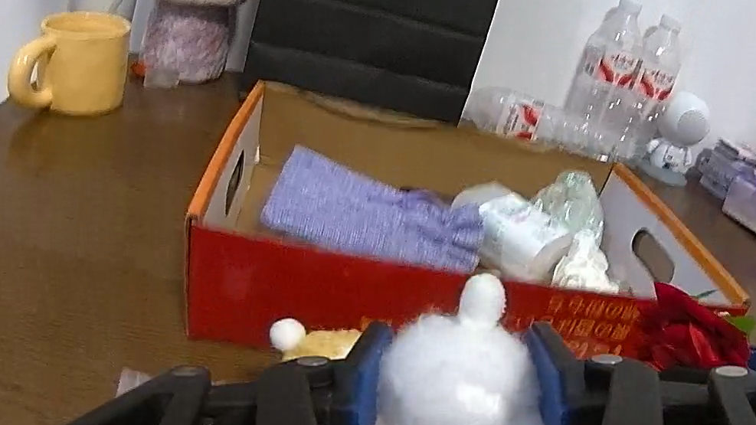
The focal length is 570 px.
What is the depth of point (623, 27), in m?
0.737
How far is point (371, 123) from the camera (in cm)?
46.8
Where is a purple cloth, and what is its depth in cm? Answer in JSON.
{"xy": [327, 204], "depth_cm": 33.3}
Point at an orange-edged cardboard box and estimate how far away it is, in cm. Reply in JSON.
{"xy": [250, 277], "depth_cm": 25.4}
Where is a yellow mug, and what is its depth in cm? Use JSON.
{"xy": [80, 53], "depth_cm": 41.9}
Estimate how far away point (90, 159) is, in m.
0.385
